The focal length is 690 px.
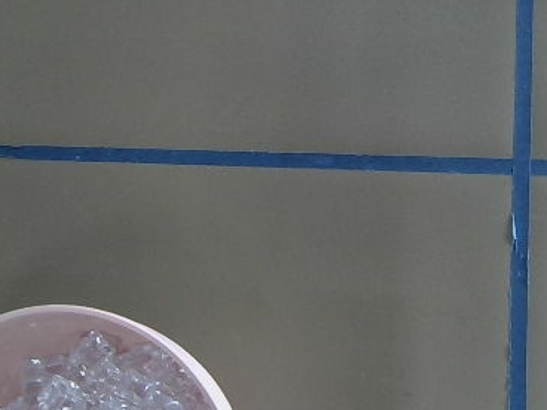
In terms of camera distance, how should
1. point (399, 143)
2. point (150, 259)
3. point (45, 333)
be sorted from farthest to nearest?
point (150, 259)
point (399, 143)
point (45, 333)

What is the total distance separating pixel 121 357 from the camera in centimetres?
41.2

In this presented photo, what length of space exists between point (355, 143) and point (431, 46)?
0.259 feet

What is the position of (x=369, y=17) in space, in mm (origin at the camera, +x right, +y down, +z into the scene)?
(63, -123, 443)

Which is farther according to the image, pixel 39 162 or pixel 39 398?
pixel 39 162

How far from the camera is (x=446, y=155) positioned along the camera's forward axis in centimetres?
42.2

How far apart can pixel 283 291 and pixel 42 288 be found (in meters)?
0.16

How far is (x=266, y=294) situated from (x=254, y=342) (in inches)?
1.19

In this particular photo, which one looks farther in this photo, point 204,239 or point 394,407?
point 204,239

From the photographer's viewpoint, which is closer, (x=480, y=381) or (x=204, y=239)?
(x=480, y=381)

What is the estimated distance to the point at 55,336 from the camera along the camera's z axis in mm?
409

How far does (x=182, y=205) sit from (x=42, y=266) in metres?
0.10

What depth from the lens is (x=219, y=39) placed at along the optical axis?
1.523 ft

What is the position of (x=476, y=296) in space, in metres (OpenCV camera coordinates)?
(0.122, 0.055, 0.410)

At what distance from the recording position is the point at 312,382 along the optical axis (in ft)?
1.40

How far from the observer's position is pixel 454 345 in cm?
41.0

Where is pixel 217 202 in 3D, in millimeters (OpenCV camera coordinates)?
(-36, -2, 453)

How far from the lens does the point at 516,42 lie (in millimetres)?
419

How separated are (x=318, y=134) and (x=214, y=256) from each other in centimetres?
10.3

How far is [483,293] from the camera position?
1.342ft

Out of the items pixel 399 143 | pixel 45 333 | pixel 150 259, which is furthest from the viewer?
pixel 150 259

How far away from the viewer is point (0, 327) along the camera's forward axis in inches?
14.82

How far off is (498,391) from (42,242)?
309mm
